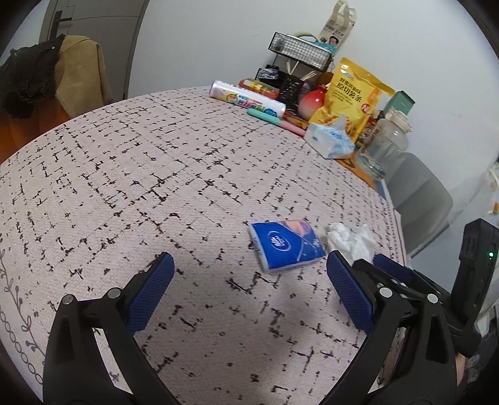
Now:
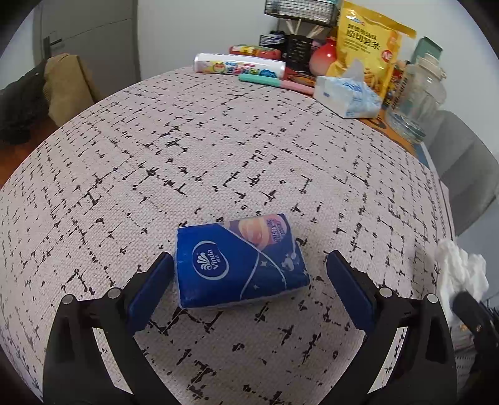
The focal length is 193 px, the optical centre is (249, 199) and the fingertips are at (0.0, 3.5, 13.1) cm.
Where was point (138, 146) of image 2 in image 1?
[189, 158]
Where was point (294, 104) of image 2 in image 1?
[291, 143]
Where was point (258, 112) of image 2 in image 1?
[269, 147]
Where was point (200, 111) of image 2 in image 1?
[229, 139]
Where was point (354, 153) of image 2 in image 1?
[333, 186]
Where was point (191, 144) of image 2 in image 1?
[232, 166]
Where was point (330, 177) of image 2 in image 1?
[321, 201]
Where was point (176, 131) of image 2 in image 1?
[217, 152]
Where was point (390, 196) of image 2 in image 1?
[357, 217]
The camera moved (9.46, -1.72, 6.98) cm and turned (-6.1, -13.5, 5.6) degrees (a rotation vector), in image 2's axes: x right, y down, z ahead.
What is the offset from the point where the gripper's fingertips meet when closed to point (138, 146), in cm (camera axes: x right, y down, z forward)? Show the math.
In image 1: (189, 158)
Lens distortion: too large to triangulate
Estimated depth ≈ 18.2 cm
Right of the camera ≈ -12.2 cm
Down from the camera ≈ -5.9 cm
From the fingertips = (right, down, depth) - fingertips = (-12.2, -5.9, 18.2) - (0.0, 3.5, 13.1) = (-12.2, -9.4, 5.1) cm
Between the fingers? no
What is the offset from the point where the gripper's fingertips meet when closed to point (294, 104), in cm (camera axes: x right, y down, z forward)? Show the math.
In image 1: (291, 143)
Lens distortion: significant, but it mostly cancels in the depth
With the camera's turn undone = (291, 143) rotated by (6.1, 13.5, -5.6) degrees = (337, 107)
Parallax in x = 337 - 294 = 43 px
Pixels from centre = 337 - 249 = 88 px
Depth = (focal length · move right - pixels from centre · move ahead) / parallax = (193 · 9.46 - 88 · 6.98) / 43 = (1825.78 - 614.24) / 43 = 1211.54 / 43 = 28.2 cm
Right of the camera ≈ 7.5 cm
Down from the camera ≈ -15.6 cm
From the fingertips = (right, down, depth) - fingertips = (7.5, -15.6, 28.2) - (0.0, 3.5, 13.1) = (7.5, -19.1, 15.1) cm
Between the fingers? no
